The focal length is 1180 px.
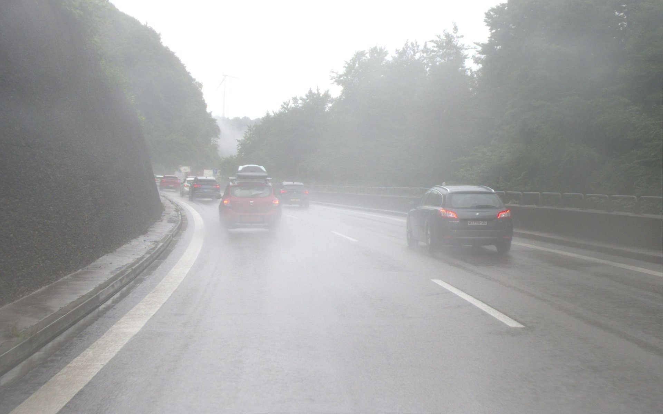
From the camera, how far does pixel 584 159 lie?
55.0 metres

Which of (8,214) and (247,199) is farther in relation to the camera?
(247,199)

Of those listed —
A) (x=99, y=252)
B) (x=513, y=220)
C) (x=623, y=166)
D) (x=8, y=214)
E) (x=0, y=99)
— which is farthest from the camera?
(x=623, y=166)

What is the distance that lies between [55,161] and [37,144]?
3.88ft

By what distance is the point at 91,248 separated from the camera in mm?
18585

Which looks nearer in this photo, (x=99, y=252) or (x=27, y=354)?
(x=27, y=354)

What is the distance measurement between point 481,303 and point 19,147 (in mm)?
6271

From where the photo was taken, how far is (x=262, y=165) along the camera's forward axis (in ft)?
106

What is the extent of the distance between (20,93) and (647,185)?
36633mm

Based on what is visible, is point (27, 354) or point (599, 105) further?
point (599, 105)

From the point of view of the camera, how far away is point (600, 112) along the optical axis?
2216 inches

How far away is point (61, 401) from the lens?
8.33 metres

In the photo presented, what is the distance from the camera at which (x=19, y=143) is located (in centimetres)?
1541

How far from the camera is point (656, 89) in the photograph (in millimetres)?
55664

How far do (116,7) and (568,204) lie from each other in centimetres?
3351

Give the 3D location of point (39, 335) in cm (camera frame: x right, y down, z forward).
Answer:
(-259, 118, 1056)

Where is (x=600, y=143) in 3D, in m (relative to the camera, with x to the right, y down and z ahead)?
(13.02, -2.83, 56.81)

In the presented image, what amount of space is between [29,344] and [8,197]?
3783mm

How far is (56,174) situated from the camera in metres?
17.4

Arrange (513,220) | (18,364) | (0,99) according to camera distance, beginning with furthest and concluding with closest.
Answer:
1. (513,220)
2. (0,99)
3. (18,364)

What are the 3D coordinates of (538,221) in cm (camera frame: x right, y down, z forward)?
(423, 37, 2394)

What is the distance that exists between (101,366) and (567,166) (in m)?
48.5

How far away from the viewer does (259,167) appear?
106 ft
